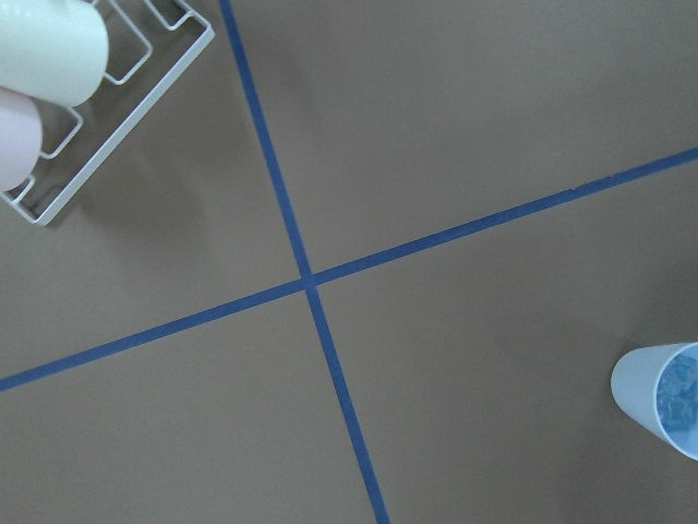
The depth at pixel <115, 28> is 452 mm.
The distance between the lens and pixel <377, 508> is 409 mm.
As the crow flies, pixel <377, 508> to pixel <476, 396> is 120 mm.
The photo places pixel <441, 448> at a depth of 412 mm.
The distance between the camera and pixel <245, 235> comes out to 435 mm.
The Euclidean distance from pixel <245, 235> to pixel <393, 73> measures 191 mm.
